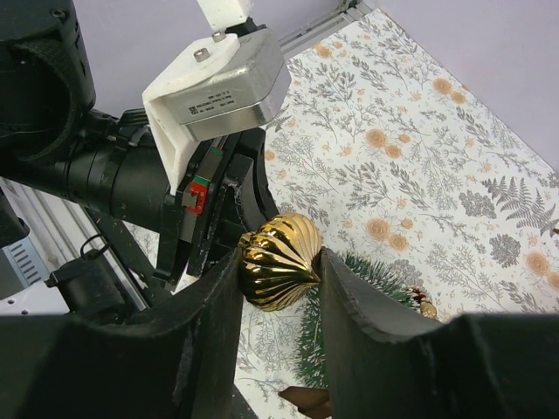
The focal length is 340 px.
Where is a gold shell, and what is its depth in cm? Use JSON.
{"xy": [276, 272], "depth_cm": 13.5}
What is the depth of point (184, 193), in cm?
15.9
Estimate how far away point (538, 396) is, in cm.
2.9
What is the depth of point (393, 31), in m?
0.749
